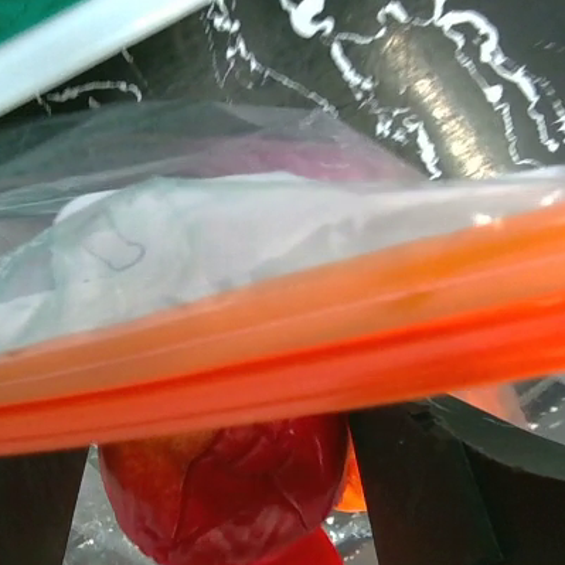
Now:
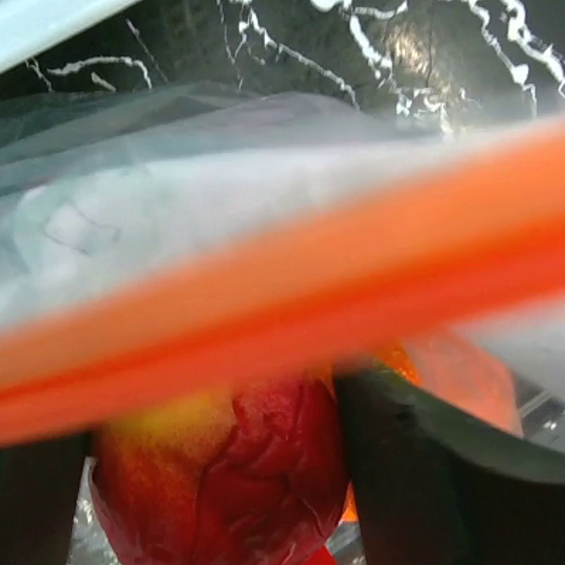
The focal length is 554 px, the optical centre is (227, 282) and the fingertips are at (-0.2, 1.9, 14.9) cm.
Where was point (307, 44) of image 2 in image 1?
[292, 68]
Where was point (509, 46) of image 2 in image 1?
[482, 67]
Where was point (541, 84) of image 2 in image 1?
[514, 102]
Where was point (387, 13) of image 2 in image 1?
[366, 38]
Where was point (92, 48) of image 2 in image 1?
[89, 74]
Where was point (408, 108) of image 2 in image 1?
[388, 127]
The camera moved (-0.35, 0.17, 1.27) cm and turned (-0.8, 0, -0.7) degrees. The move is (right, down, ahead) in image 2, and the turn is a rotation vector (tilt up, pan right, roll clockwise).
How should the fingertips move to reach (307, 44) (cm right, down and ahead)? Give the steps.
Match in image 1: (292, 68)
Lens distortion: small
Without the rotation = (292, 68) rotated by (0.8, 0, 0.7) degrees = (295, 60)
Disparity in y = 60 - 44 = 16 px
Pixels from centre = 60 - 282 = -222 px
Depth = (focal length * move down - pixels from centre * move ahead) / disparity = (554 * 0.17 - (-222) * 1.27) / 16 = (94.18 - (-281.94)) / 16 = 376.12 / 16 = 23.5 cm
Right of the camera = (x - centre x) * depth / focal length = (307 - 227) * 23.5 / 554 = 3.4 cm
Down from the camera = (y - centre y) * depth / focal length = (44 - 282) * 23.5 / 554 = -10.1 cm
From the fingertips = (right, down, depth) - fingertips = (3.4, -10.1, 23.5) - (-0.2, 1.9, 14.9) = (3.6, -12.0, 8.6) cm
Is that point where the fingertips would close? no
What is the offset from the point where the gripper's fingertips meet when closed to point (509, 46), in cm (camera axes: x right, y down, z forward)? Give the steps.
Match in image 1: (482, 67)
Lens distortion: small
Without the rotation = (482, 67) rotated by (0.8, 0, 0.7) degrees = (486, 61)
Disparity in x = 486 - 509 = -23 px
Pixels from centre = 486 - 227 = 259 px
Depth = (focal length * move right - pixels from centre * move ahead) / disparity = (554 * (-0.35) - 259 * 1.27) / (-23) = (-193.9 - 328.93) / (-23) = -522.83 / (-23) = 22.7 cm
Right of the camera ~ 11.7 cm
Down from the camera ~ -9.8 cm
From the fingertips = (right, down, depth) - fingertips = (11.7, -9.8, 22.7) - (-0.2, 1.9, 14.9) = (11.9, -11.7, 7.8) cm
Is that point where the fingertips would close? no
